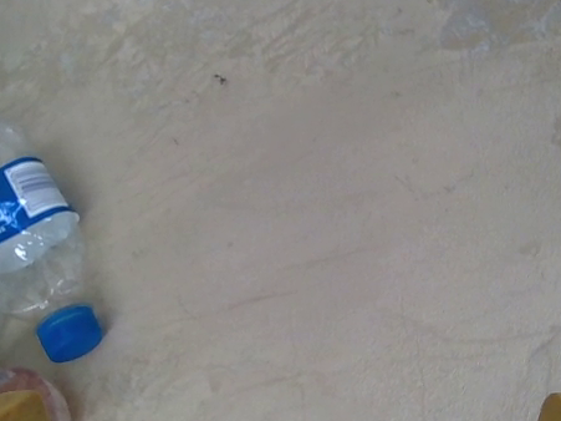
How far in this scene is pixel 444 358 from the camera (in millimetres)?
233

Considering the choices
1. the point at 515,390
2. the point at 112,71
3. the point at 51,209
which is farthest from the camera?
the point at 112,71

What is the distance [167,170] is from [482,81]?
18.8 cm

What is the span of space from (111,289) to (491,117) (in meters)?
0.236

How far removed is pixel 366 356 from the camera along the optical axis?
242 mm

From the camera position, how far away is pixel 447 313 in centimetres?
23.9

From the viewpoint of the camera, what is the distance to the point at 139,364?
0.272 meters

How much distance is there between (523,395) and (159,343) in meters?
0.189

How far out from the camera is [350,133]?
28.0 centimetres

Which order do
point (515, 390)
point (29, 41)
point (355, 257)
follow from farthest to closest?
point (29, 41) > point (355, 257) > point (515, 390)

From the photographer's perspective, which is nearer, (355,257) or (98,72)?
(355,257)

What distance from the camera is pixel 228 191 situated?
0.289 meters

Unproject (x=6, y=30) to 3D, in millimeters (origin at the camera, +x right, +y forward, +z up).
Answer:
(-204, 375, 134)

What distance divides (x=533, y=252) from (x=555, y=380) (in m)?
0.061

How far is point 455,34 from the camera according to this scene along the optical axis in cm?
28.1

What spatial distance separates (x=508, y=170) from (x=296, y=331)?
0.138 meters

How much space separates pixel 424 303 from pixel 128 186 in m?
0.190

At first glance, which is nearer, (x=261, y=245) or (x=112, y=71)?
(x=261, y=245)

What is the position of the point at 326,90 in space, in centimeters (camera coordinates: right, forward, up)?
(2.7, 29.1, 7.0)

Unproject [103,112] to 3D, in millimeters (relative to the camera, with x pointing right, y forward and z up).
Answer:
(-117, 329, 64)

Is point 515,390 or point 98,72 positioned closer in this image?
point 515,390

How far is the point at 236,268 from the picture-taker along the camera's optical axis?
274mm

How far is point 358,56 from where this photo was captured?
0.292m
